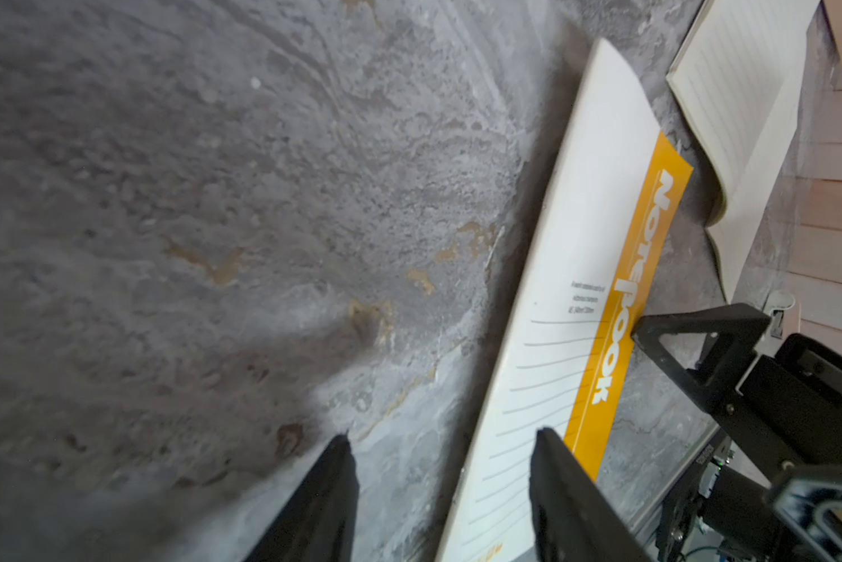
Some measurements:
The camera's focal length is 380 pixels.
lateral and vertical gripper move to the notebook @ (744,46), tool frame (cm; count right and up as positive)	(17.3, 7.9)
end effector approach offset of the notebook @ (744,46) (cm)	17.7
